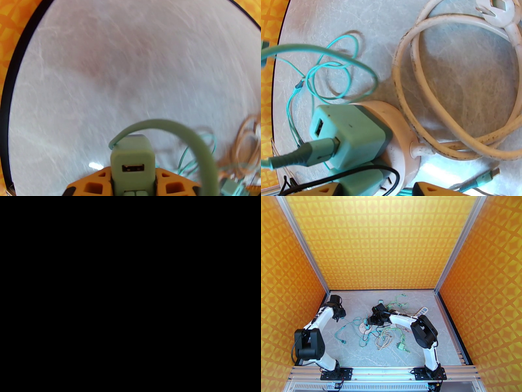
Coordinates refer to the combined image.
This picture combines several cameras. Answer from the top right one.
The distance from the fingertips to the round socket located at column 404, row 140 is 0.04 metres.
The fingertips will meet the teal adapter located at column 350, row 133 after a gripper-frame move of 0.02 metres left, 0.03 metres up and 0.02 metres forward.
